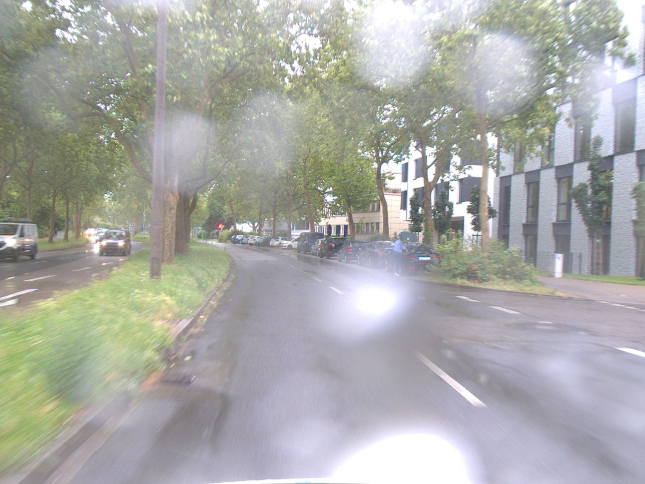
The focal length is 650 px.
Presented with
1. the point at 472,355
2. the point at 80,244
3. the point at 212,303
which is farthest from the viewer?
the point at 80,244

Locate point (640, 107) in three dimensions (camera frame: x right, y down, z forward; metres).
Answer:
(16.81, -6.80, 34.68)

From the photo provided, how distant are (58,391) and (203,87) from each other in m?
15.7

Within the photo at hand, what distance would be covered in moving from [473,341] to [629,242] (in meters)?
28.6

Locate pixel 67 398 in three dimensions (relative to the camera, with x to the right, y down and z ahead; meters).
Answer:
(-2.13, 1.24, 5.41)

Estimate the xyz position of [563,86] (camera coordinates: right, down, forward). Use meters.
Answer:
(8.63, -5.31, 23.42)

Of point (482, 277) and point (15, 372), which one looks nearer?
point (15, 372)

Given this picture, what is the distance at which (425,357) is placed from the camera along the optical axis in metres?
8.71

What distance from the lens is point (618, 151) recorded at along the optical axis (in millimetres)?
36368

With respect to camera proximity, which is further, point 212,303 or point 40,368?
point 212,303

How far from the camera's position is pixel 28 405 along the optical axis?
4.75 m

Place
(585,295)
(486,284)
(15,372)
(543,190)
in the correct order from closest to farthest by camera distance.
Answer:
(15,372), (585,295), (486,284), (543,190)

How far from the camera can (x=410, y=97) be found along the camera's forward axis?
29194 millimetres

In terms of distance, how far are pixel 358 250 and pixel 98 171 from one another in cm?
2976

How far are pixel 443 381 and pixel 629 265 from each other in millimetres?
31764

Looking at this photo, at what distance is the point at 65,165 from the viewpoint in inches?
2256

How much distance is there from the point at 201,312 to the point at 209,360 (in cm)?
442

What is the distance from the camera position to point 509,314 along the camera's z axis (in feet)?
46.1

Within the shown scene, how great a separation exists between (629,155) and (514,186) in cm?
1315

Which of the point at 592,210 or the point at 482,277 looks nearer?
the point at 482,277

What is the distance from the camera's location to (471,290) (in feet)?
66.8

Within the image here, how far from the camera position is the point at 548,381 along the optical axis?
728 centimetres

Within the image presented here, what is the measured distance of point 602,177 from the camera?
31774 millimetres
